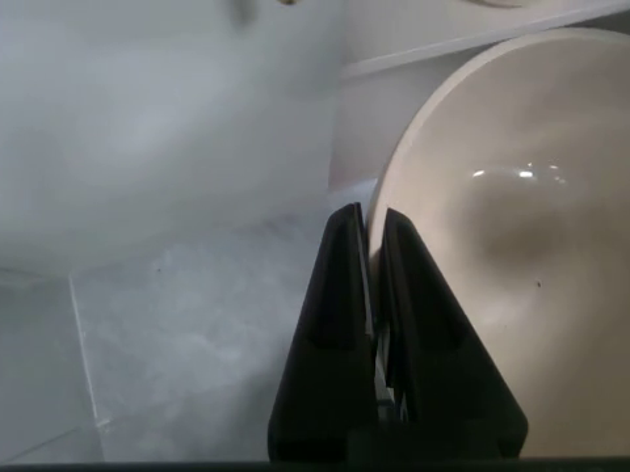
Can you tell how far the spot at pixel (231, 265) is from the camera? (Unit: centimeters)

73 cm

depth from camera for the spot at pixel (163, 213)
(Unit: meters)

0.49 m

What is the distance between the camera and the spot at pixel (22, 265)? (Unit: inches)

21 in

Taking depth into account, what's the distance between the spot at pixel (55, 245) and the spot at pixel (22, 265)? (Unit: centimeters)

7 cm

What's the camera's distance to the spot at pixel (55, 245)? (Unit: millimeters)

494 mm

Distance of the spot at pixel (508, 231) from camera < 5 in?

No

